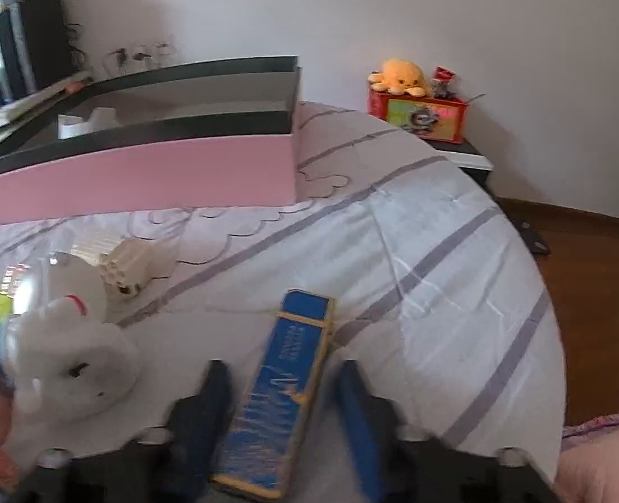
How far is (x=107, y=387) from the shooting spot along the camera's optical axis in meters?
0.10

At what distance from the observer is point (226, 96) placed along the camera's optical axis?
373 millimetres

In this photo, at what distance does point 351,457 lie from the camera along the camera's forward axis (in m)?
0.09

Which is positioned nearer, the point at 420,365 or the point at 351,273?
the point at 420,365

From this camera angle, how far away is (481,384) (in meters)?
0.11

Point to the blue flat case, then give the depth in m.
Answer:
[288, 350], 0.109 m

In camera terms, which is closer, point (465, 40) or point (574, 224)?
point (465, 40)

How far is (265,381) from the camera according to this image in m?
0.10

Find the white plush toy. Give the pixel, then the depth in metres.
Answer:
[74, 350], 0.087 metres

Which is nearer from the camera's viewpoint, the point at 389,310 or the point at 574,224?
the point at 389,310

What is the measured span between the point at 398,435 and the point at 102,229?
20.1 cm

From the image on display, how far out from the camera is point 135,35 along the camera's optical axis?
1014mm

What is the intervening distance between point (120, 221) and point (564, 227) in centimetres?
202.6

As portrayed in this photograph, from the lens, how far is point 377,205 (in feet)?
0.67

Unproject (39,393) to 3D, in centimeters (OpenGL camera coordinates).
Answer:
(-8.6, -4.4, -7.9)

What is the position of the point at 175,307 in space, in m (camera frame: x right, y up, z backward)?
(-0.058, -0.024, -0.141)

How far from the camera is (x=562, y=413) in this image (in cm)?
10.1

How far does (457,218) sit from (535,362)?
10.2 centimetres

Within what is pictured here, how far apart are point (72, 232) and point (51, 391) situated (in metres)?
0.14
